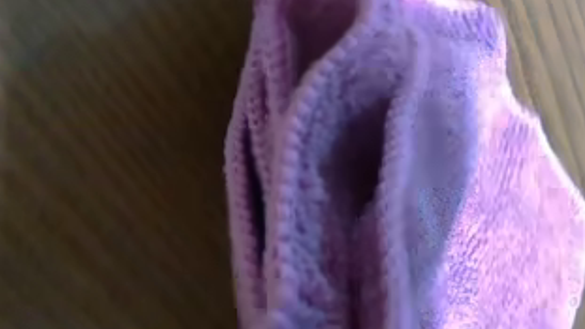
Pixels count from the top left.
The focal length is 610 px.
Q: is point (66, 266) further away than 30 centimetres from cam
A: Nope.
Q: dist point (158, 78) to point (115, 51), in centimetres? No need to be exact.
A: Somewhere around 1 centimetre.
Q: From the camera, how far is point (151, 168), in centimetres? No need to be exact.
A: Its depth is about 13 centimetres.
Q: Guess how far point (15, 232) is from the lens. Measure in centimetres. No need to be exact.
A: Roughly 12 centimetres from the viewpoint.
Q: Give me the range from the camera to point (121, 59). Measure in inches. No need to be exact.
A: Approximately 5 inches.
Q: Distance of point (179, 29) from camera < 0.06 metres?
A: Nope.
